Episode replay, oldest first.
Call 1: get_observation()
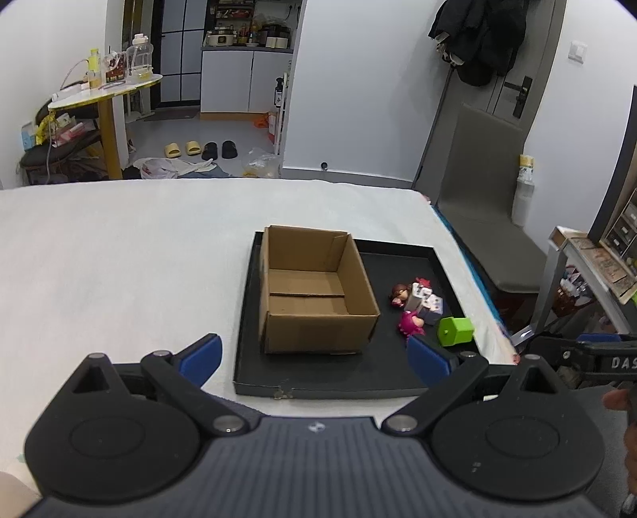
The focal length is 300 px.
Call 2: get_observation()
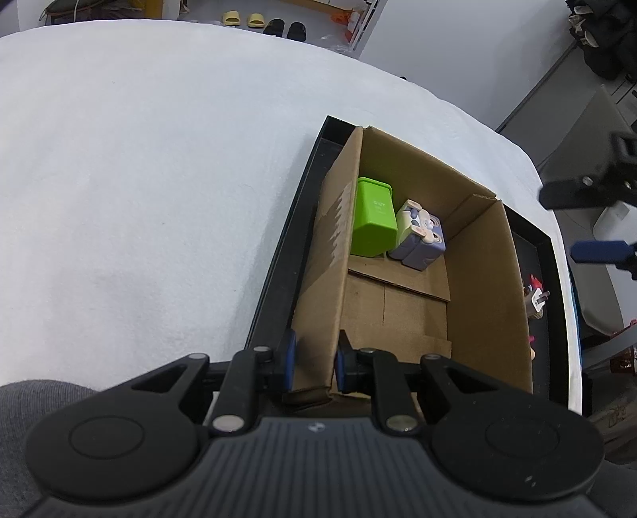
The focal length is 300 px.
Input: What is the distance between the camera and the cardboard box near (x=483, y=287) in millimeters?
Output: About 220mm from the camera.
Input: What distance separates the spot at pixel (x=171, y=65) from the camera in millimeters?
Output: Depth: 328mm.
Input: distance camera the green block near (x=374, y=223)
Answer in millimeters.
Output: Looks like 217mm.
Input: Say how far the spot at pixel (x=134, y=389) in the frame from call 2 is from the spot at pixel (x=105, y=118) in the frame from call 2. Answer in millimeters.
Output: About 350mm.
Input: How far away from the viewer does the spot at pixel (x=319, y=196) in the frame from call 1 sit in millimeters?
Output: 795mm or so.
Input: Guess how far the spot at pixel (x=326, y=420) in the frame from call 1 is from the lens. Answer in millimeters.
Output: Depth: 60mm.
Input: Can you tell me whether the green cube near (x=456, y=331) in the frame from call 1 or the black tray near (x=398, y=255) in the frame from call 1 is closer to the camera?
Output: Closer: the green cube
